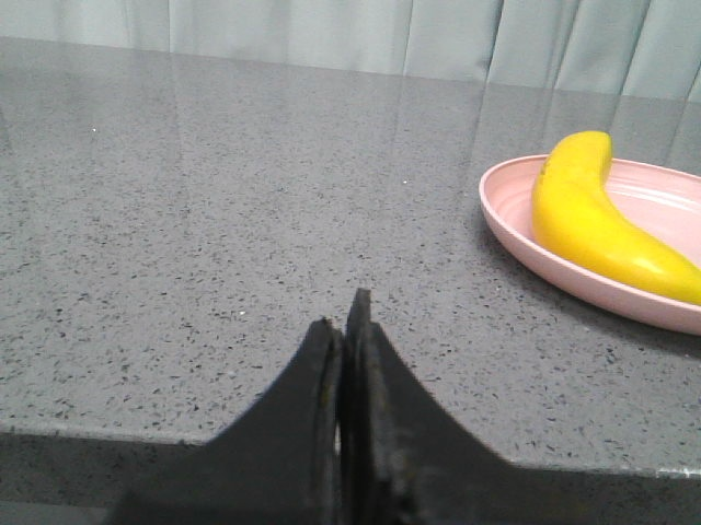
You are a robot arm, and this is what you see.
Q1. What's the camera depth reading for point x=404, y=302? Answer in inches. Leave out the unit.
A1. 10.4

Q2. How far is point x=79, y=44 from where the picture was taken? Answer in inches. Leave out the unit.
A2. 29.0

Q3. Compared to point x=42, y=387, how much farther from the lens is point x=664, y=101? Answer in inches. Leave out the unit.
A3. 21.2

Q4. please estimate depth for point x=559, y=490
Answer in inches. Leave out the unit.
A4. 7.3

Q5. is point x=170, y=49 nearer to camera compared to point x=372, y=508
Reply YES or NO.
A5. NO

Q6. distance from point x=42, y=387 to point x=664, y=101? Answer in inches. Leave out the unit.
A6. 31.4

